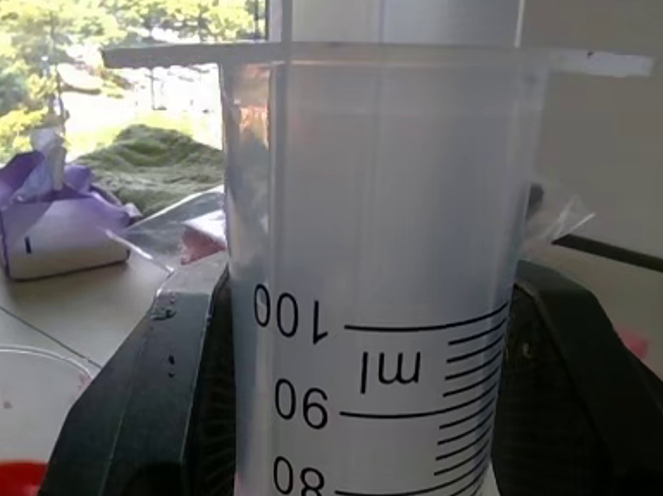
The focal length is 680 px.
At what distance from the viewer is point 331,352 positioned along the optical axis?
0.073 m

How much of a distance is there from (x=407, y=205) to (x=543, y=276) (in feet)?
0.077

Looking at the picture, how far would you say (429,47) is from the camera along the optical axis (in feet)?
0.210

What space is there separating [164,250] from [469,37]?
0.459 meters

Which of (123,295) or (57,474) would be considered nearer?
(57,474)

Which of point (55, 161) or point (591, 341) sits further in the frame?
point (55, 161)

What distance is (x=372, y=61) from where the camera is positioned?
0.064 m

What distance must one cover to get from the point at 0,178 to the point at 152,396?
565 millimetres

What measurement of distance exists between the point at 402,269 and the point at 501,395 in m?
0.024

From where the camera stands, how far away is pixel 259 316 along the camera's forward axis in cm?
7.6

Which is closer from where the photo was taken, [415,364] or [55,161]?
[415,364]

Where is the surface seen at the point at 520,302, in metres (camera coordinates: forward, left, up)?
(0.079, -0.021, -0.006)

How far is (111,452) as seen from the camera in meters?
0.059

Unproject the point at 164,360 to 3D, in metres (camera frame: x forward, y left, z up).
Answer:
(0.068, 0.017, -0.012)

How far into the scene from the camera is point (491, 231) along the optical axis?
7.2 centimetres

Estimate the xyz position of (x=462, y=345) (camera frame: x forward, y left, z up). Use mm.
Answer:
(74, -14, -10)

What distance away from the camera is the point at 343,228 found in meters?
0.070

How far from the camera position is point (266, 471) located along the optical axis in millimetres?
82

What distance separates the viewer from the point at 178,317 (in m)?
0.075

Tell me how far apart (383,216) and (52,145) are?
0.538 meters
